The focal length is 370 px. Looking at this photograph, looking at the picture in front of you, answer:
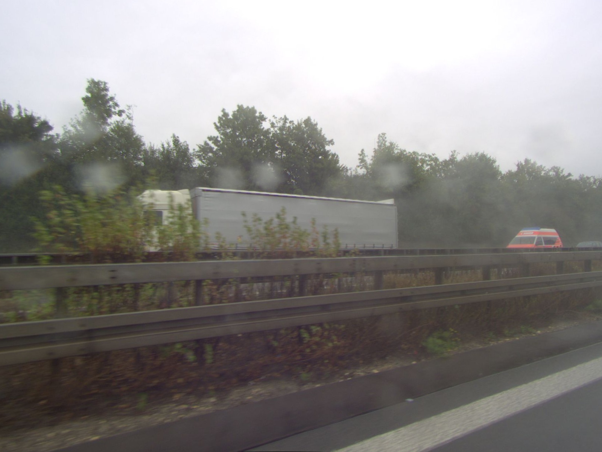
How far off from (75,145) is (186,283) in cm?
2750

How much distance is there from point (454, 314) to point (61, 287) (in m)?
5.35

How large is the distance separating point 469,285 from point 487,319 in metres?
0.77

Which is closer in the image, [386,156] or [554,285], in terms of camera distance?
[554,285]

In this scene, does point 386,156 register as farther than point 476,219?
No

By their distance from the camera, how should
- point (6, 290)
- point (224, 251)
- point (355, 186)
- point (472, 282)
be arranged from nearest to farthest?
1. point (6, 290)
2. point (224, 251)
3. point (472, 282)
4. point (355, 186)

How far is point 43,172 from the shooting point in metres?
23.6

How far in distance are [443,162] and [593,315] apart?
1861 inches

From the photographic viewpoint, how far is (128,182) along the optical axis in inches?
1031

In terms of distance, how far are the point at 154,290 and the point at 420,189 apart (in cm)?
4183

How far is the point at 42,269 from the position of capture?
305 cm

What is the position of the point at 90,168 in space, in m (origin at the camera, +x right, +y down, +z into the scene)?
(-14.57, -3.84, 24.99)

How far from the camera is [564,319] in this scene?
22.1ft

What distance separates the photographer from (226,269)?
394cm

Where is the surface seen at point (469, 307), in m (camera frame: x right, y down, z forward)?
(2.78, 1.29, 6.27)

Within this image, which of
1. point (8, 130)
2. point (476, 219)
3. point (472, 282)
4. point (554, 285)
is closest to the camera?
point (472, 282)

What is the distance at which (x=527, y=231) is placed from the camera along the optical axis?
2918cm

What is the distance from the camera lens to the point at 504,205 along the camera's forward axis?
50.6 metres

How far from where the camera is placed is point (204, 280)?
3.80 meters

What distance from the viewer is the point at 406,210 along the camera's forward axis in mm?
25799

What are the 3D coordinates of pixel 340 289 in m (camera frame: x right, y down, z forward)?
(0.53, 0.83, 5.04)

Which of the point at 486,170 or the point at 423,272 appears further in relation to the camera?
the point at 486,170

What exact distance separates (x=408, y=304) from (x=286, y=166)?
3253 cm
